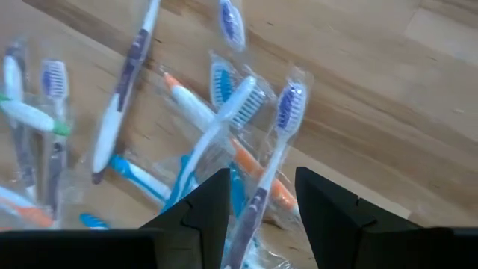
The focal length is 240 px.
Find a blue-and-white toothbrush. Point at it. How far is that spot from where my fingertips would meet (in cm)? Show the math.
Where the fingertips would meet: pixel (267, 175), depth ≈ 10.9 cm
Blue-and-white toothbrush: pixel (231, 23), depth ≈ 15.8 cm
Forward = object depth − fingertip depth = 15.8 − 10.9 = 4.9 cm
Right of the fingertips ≈ -1.8 cm
Down from the fingertips ≈ -9.1 cm
Straight-line distance = √(forward² + right² + down²) = √(4.9² + (-1.8)² + (-9.1)²) = 10.5 cm
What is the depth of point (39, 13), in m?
0.199
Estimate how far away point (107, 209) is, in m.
0.189
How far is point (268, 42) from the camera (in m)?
0.155
